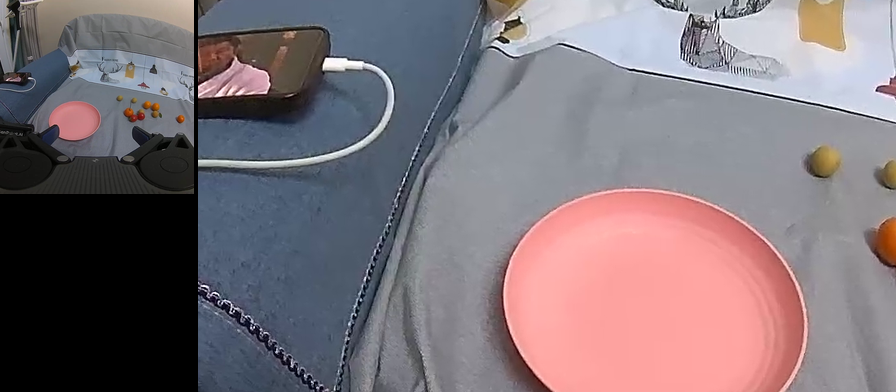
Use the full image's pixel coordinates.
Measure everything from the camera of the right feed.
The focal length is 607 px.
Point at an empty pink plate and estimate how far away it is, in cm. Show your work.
Position in the image: (654, 311)
Endpoints: (502, 282), (807, 343)
Size in pixels = √((807 − 502)² + (343 − 282)²) = 311 px
Real size ≈ 20.2 cm
Depth = focal length × real size ÷ size in pixels = 607 × 20.2 ÷ 311 = 39.4 cm
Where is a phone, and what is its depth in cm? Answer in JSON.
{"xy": [202, 76], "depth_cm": 29.8}
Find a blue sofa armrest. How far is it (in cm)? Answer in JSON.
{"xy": [246, 247], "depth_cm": 26.6}
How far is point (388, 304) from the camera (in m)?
0.382
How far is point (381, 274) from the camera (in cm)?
39.9
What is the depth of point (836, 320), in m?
0.395
